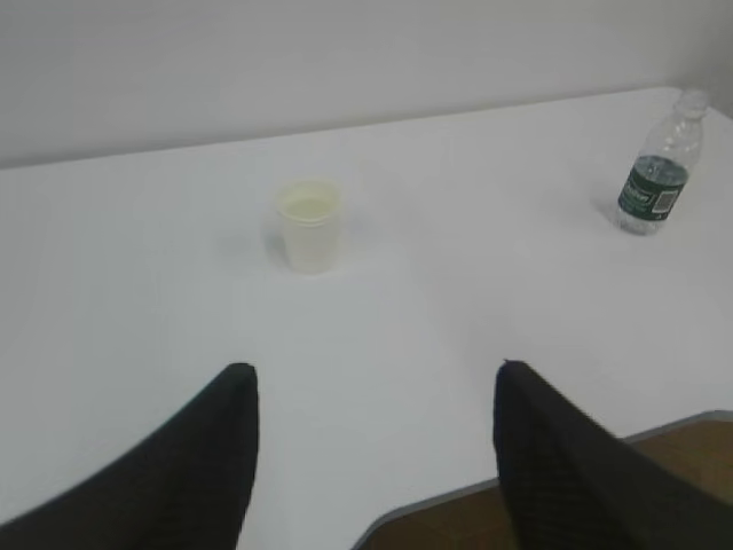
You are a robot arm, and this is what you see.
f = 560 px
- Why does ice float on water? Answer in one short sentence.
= Ice floats because it is less dense than liquid water.
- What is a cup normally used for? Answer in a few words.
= Holding drinks.
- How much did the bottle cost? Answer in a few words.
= Can't tell from the photo.
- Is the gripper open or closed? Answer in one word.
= Open
- Please verify whether the lens is less than 90 cm from the spot at pixel (478, 421). True or false?
= true
